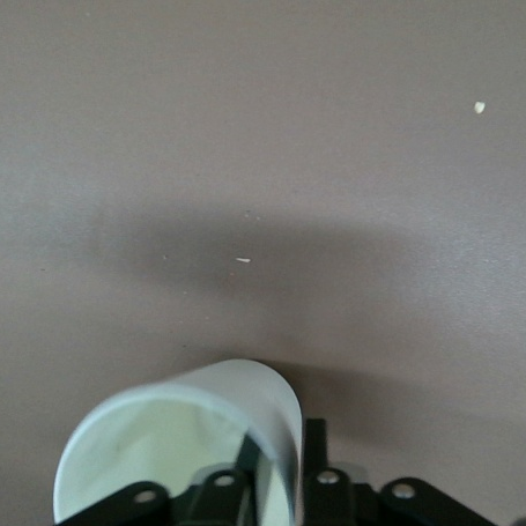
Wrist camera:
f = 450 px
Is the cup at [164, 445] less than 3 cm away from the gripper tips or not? no
